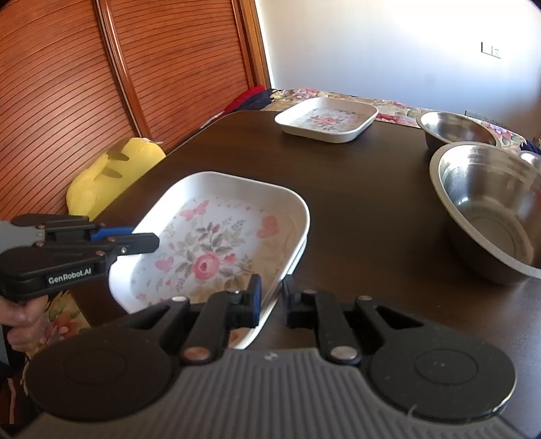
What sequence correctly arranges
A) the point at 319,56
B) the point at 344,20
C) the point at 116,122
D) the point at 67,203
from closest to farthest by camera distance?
the point at 67,203
the point at 116,122
the point at 344,20
the point at 319,56

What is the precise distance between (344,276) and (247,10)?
4.618ft

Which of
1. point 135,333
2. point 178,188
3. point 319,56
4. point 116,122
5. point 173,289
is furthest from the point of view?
point 319,56

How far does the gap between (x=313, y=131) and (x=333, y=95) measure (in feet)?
3.878

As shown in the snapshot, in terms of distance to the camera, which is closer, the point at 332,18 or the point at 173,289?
the point at 173,289

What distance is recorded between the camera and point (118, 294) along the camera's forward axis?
15.6cm

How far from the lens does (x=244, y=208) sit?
0.669 feet

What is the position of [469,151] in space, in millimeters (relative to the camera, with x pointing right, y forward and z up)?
(204, 192, 73)

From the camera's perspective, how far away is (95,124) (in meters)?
0.657

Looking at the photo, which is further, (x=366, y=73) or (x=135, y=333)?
(x=366, y=73)

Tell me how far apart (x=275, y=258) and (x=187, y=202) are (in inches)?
4.07

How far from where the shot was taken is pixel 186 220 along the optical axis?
208mm

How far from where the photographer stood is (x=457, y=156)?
194mm

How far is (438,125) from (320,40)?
6.378 feet

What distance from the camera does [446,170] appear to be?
18.9 centimetres

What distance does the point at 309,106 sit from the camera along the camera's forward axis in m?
0.442

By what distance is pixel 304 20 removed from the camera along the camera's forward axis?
158.2cm

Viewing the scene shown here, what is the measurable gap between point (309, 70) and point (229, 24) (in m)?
1.162

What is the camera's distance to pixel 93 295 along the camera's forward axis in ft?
0.687

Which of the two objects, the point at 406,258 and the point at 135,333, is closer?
the point at 135,333

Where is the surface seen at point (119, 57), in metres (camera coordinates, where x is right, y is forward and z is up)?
(-0.532, 0.602, 0.572)

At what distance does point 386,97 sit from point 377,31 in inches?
22.66

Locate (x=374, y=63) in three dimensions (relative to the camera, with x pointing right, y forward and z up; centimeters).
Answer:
(80.9, 158.4, 126.1)
